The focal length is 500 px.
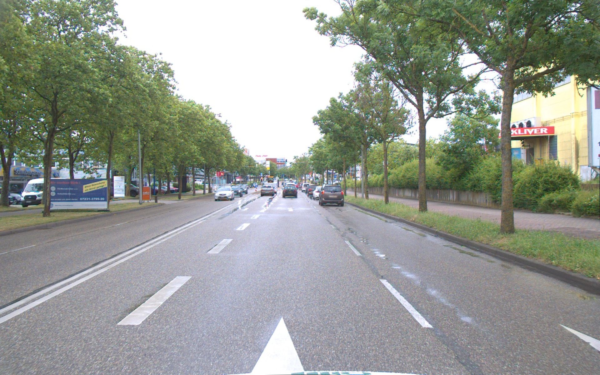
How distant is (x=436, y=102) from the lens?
21.6m

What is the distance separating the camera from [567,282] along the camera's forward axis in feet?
27.4

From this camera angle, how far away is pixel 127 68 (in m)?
27.5

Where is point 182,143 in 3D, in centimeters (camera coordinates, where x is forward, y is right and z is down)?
(4732, -1145, -369)

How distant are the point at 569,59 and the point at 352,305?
8957 millimetres

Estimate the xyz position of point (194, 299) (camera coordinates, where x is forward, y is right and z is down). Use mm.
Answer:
(6814, -1494, 1480)

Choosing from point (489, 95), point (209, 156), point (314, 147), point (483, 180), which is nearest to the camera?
point (489, 95)

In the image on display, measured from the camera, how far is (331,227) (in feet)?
60.0

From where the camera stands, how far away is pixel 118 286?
7738mm

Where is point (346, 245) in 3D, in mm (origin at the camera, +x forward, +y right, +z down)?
(13127, 1081, 1503)

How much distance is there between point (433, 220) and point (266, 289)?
12.1 meters

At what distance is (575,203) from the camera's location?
2045cm

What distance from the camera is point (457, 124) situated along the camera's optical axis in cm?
3293

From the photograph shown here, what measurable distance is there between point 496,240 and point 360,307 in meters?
7.56

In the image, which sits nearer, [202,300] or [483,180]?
[202,300]

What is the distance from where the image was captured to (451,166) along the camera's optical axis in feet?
106

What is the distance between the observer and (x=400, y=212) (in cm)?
2459

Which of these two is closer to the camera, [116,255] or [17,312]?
[17,312]

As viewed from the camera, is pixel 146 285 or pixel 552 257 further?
pixel 552 257

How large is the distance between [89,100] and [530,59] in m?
20.6

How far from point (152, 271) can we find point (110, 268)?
876mm

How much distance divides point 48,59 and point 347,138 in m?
23.1

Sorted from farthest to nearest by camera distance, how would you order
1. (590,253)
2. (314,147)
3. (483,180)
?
(314,147)
(483,180)
(590,253)
